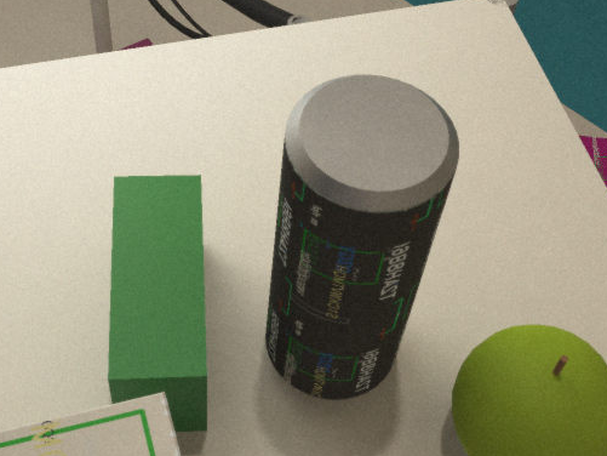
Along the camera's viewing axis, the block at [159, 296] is 37.5 centimetres out.
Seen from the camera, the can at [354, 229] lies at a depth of 30.9 centimetres.
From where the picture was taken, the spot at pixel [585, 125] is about 102.4 centimetres away.
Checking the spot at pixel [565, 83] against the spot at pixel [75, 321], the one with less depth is the spot at pixel [75, 321].
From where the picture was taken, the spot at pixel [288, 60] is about 51.0 centimetres away.
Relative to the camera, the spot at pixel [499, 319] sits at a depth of 43.5 centimetres.
